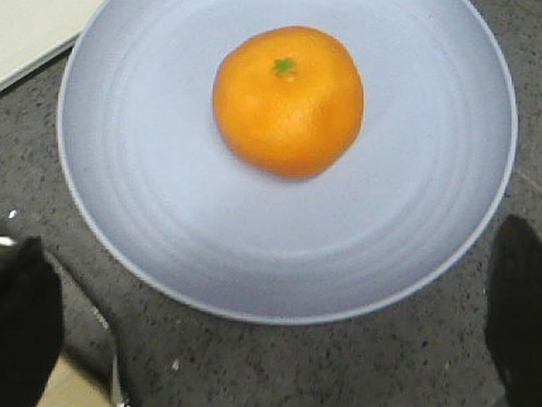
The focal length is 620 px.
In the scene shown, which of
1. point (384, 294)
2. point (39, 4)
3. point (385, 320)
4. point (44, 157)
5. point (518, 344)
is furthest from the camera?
point (39, 4)

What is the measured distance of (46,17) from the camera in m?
0.355

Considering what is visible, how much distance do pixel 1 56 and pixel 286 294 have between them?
20.7 cm

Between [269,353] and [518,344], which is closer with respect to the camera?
[518,344]

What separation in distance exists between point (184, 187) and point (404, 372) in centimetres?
13.8

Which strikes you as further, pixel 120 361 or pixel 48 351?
pixel 120 361

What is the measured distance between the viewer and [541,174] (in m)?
0.322

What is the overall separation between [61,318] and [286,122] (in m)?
0.179

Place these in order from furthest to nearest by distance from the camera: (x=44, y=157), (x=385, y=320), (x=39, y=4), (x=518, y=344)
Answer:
(x=39, y=4)
(x=44, y=157)
(x=385, y=320)
(x=518, y=344)

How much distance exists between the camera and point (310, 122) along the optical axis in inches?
10.63

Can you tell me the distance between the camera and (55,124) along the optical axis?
0.336 m

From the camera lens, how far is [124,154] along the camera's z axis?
316 mm

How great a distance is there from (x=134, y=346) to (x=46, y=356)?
0.204 m

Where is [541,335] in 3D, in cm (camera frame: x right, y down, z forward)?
(3.8, 1.8, 8.8)

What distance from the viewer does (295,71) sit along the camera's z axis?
10.69 inches

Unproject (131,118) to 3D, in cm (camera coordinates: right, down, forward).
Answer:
(-7.3, -4.4, 32.4)

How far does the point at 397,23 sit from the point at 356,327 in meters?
0.168

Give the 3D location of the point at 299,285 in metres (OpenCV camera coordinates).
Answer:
(0.013, 0.039, 0.296)

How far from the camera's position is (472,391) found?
28.7cm

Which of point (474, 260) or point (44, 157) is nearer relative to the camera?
point (474, 260)

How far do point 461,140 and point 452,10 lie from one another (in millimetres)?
72

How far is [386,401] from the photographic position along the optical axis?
0.939 feet

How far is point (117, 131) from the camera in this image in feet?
1.046
